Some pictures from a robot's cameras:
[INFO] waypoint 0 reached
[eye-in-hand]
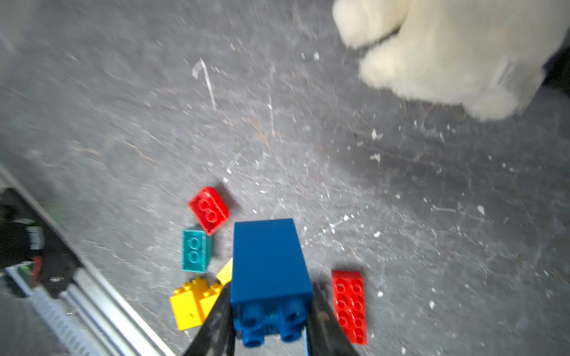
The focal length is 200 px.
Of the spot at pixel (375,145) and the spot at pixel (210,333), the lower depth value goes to the spot at pixel (210,333).
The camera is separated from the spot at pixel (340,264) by 229 mm.
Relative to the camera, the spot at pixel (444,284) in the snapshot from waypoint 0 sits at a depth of 209 mm.
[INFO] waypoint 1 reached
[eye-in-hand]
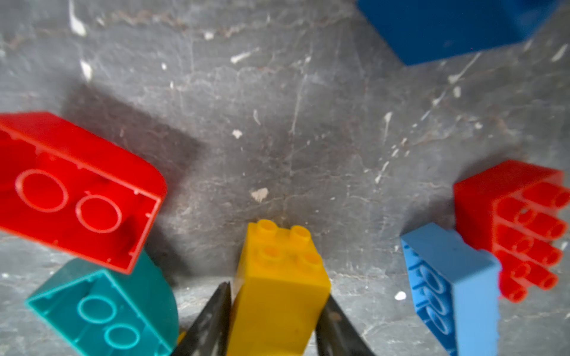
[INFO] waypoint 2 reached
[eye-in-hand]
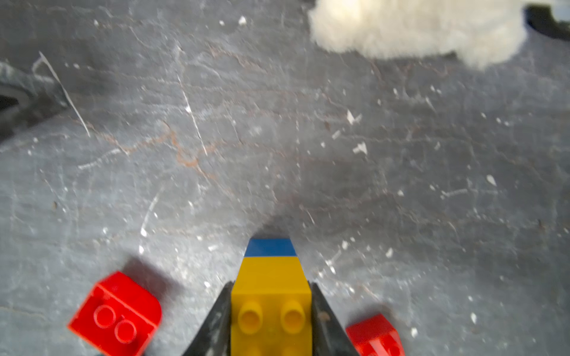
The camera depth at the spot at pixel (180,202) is 149 mm.
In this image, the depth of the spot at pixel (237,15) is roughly 153 mm.
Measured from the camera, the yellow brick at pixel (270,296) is 74 mm away.
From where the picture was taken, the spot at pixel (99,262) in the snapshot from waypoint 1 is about 65 mm away.
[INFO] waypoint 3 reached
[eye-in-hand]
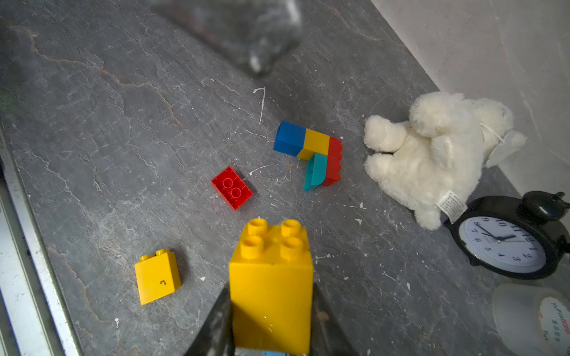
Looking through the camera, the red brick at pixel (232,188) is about 261 mm away.
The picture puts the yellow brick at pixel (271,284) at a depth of 70 mm.
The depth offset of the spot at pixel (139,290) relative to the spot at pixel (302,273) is 128 mm.
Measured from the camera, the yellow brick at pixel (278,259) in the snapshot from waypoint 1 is 71 mm away.
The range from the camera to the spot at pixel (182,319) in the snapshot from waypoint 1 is 111 mm.
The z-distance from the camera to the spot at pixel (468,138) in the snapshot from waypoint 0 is 205 mm.
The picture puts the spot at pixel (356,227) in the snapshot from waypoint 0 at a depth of 226 mm.
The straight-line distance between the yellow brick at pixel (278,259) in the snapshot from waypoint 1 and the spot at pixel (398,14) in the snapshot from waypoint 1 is 84 mm.
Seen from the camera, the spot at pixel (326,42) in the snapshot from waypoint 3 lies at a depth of 399 mm.
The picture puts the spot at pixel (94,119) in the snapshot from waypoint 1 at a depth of 74 mm.
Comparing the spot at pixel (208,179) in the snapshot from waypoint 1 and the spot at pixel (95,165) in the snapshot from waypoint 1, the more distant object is the spot at pixel (208,179) in the snapshot from waypoint 1.
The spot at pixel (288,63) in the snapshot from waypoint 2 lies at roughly 154 mm from the camera.
